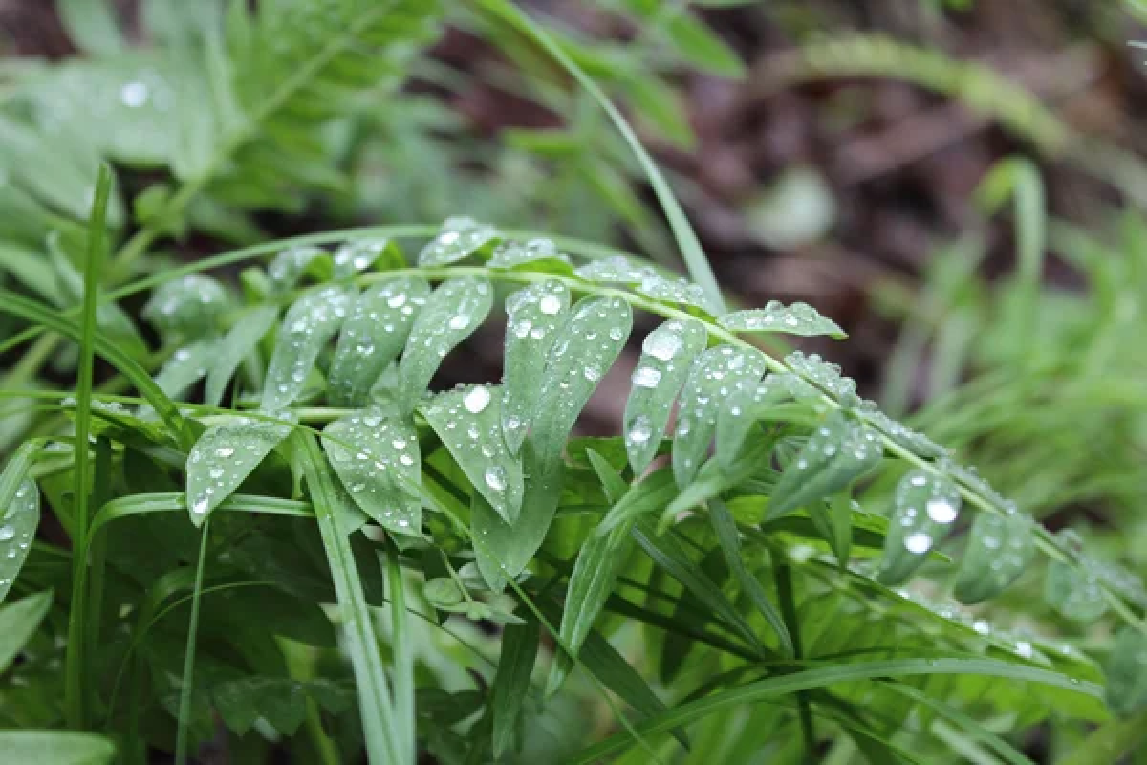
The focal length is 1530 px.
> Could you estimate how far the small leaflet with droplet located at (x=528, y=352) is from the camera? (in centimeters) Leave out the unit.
19.8
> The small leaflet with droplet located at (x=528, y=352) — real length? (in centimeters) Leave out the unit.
2.3
